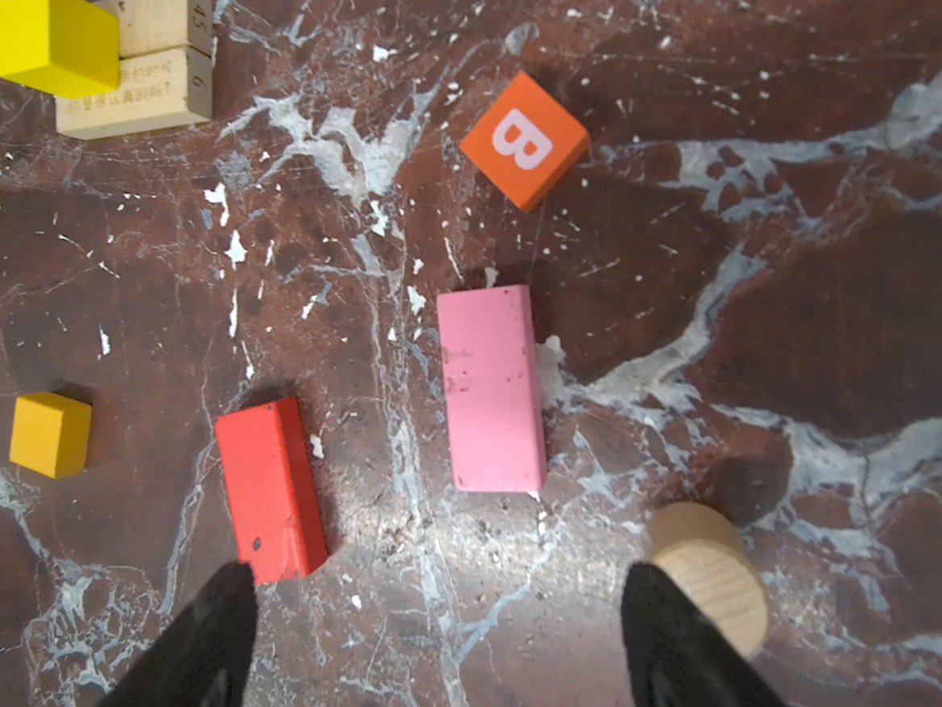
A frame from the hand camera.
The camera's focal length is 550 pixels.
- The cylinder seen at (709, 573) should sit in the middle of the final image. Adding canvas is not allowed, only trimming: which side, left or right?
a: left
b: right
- a
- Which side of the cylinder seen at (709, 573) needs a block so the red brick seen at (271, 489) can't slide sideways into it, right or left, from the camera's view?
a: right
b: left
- b
